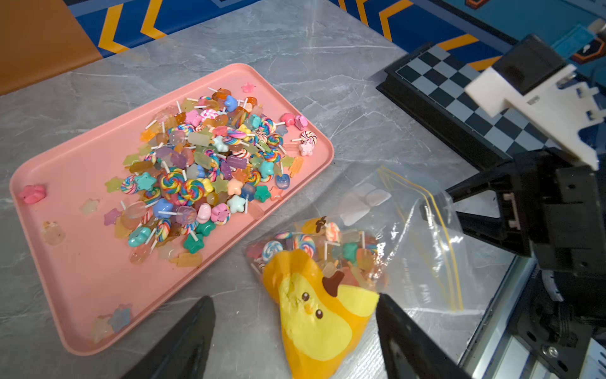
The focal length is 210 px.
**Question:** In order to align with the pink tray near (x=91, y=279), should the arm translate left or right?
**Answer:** left

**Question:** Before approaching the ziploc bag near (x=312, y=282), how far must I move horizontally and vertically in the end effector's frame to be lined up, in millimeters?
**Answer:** right 16 mm; down 85 mm

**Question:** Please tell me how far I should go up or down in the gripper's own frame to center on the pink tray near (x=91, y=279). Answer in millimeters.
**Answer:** down 106 mm

